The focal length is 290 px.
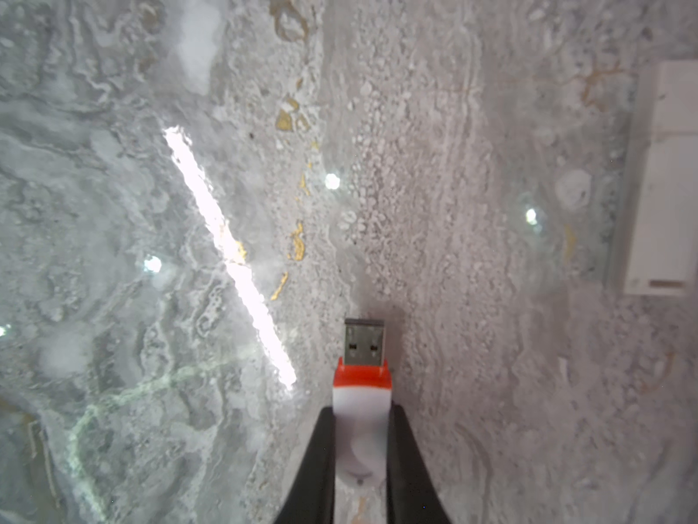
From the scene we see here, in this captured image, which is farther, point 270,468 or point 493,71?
point 270,468

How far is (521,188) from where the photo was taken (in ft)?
0.270

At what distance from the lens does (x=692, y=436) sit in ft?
0.304

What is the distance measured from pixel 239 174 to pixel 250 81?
24 mm

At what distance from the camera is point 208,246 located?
93mm

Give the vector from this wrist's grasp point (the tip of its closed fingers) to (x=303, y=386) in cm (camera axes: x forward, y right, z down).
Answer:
(0.4, -1.9, -1.0)

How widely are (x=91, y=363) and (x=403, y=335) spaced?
0.107 m

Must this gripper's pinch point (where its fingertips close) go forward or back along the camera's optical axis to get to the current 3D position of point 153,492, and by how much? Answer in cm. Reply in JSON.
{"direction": "forward", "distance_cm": 1.7}

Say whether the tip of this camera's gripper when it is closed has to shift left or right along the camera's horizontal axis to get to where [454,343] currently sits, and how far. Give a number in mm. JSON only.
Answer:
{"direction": "right", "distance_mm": 30}

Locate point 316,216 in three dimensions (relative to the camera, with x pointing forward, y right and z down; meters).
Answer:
(0.088, -0.009, -0.013)

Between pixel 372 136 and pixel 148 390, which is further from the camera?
pixel 148 390

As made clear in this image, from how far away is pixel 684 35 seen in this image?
7.2cm

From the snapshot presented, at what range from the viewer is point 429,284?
90 millimetres

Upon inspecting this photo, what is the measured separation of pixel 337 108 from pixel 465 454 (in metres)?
0.112

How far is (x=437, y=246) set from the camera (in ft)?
0.286

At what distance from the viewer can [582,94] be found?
0.076m

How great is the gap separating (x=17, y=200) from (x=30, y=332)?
4.2 cm

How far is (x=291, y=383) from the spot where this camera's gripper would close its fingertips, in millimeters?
26

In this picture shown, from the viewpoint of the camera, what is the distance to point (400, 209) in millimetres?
86

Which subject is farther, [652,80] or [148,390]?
[148,390]

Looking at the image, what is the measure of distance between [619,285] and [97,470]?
0.188 metres

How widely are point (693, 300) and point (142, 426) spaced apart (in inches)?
7.22

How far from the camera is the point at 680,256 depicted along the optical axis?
0.081 m

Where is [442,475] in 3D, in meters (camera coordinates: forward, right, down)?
(0.102, 0.033, 0.069)

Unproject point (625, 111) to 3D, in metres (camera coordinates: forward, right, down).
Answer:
(0.076, 0.075, -0.038)
